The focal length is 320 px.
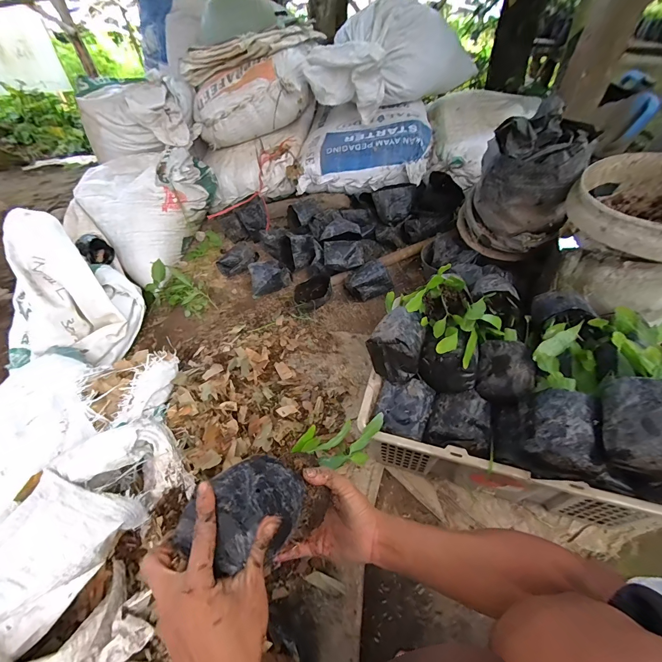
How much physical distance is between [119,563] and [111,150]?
121.3 cm

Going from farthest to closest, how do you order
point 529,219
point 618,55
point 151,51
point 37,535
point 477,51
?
1. point 477,51
2. point 151,51
3. point 618,55
4. point 529,219
5. point 37,535

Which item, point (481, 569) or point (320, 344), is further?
point (320, 344)

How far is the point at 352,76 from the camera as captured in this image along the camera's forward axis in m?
1.020

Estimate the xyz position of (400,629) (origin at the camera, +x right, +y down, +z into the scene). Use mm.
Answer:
(107, 461, 500)

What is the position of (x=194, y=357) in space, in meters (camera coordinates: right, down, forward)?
(-0.352, 0.069, 0.835)

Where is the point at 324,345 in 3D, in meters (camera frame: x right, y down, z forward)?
(-0.018, 0.037, 0.840)

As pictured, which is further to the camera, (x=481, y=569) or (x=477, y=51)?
(x=477, y=51)

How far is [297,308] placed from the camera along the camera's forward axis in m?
0.924

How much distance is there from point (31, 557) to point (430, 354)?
62.1cm

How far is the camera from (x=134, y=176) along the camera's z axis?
1.034 meters

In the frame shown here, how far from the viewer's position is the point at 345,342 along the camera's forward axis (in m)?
0.838

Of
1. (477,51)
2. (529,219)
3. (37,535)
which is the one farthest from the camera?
(477,51)

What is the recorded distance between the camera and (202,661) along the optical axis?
252mm

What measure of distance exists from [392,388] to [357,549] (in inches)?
9.71

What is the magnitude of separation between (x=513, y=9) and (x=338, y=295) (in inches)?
69.75

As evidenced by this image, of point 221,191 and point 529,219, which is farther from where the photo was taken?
point 221,191

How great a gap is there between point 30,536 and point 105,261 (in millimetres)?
786

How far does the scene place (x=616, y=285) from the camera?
570mm

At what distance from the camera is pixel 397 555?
386mm

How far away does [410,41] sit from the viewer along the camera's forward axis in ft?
3.405

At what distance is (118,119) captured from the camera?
103.7 cm

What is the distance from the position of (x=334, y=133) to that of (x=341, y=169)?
0.520ft
